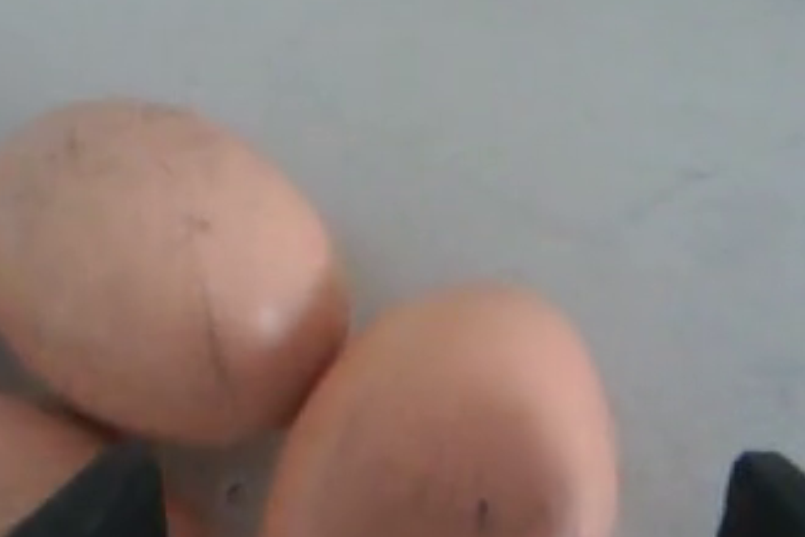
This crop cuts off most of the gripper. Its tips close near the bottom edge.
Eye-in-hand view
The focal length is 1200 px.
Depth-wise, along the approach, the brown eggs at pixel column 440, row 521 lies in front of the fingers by 0.4 in.
